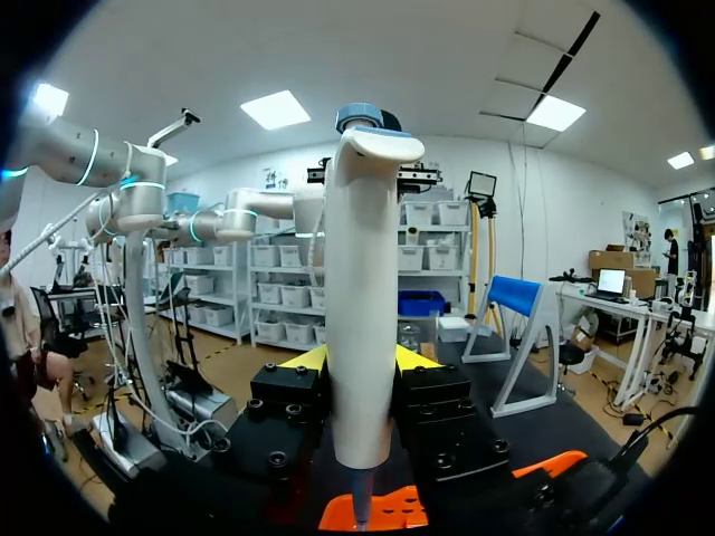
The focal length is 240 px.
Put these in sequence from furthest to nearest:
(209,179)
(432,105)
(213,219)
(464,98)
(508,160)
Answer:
(209,179) > (508,160) > (432,105) > (464,98) > (213,219)

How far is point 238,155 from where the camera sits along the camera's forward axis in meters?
3.07

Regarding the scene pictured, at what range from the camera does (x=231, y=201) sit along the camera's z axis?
2.325 ft

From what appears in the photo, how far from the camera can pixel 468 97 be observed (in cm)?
172.6

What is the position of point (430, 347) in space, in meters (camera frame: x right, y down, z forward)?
(0.177, 0.225, 0.563)

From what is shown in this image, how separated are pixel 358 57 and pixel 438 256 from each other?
6.179ft

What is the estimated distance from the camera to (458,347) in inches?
29.30

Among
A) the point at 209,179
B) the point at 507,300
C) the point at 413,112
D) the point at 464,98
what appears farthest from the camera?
the point at 209,179

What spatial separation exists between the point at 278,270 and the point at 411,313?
1.43 meters

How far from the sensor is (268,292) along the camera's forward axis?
251.2cm

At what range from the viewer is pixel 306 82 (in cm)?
164.8

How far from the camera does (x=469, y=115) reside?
2.03m

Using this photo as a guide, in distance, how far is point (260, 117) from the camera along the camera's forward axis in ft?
6.88

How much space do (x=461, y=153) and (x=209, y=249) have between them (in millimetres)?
3658

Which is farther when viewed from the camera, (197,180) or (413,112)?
(197,180)

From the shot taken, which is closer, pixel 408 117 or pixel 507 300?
pixel 507 300

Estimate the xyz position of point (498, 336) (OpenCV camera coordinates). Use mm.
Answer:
(546, 304, 794)

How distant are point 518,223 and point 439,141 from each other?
1427 mm

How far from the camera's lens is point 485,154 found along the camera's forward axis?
2.48 metres

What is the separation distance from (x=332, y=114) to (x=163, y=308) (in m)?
2.47

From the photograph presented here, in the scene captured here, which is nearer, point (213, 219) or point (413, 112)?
point (213, 219)

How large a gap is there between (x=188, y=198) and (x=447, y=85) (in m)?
3.74

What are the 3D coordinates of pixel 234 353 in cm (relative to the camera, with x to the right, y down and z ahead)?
(-144.5, 104.8, 223.0)
